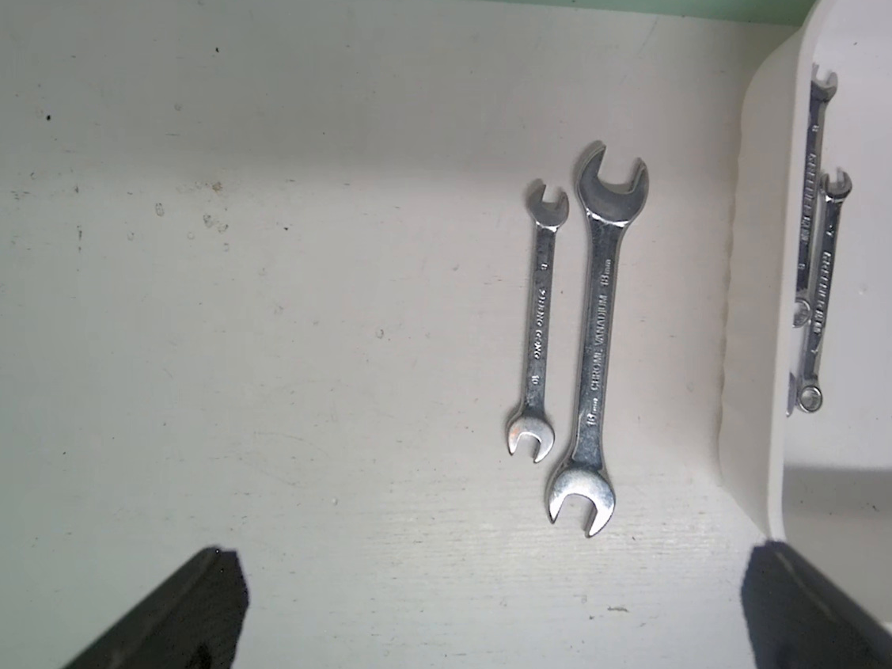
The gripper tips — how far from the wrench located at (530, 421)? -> The wrench located at (530, 421) is 0.161 metres away.
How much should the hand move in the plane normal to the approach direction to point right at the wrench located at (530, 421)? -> Shift 0.015 metres to the right and 0.088 metres down.
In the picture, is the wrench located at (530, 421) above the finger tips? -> Yes.
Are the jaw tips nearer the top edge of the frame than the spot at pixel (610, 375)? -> No.
